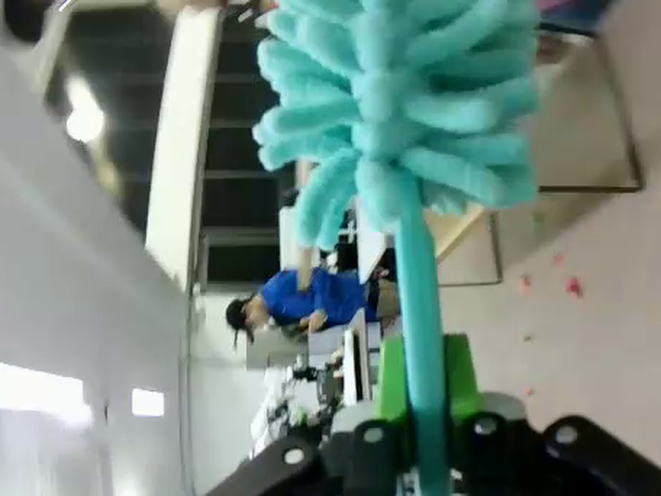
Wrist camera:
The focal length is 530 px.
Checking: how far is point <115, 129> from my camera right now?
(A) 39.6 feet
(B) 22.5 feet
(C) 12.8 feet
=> B
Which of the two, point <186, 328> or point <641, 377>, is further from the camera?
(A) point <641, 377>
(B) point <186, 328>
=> B
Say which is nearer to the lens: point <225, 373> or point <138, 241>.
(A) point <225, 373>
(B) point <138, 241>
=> B
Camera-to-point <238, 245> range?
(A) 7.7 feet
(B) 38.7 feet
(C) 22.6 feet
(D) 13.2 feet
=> C
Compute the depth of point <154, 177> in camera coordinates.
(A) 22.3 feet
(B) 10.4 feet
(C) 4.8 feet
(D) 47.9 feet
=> A
